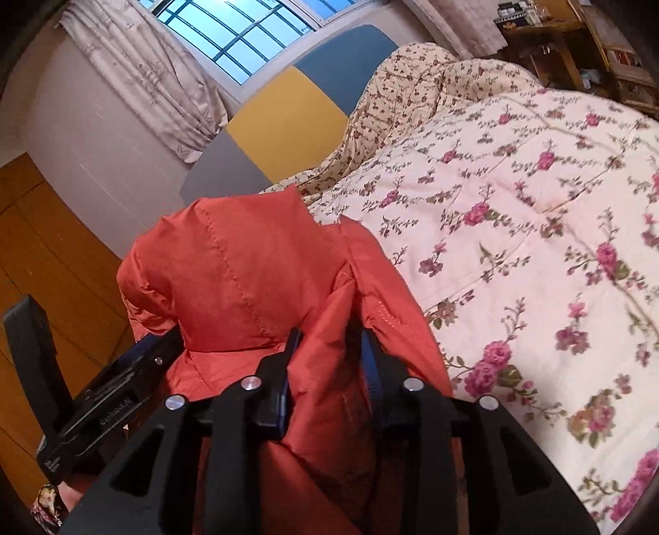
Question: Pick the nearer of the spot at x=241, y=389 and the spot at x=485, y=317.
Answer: The spot at x=241, y=389.

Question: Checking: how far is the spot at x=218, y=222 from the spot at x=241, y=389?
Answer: 9.4 centimeters.

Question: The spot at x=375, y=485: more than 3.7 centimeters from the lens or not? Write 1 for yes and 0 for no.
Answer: 1

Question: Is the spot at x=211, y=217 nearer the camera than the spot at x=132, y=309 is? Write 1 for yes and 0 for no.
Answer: 1

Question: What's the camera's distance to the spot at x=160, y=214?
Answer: 126.8 centimeters.

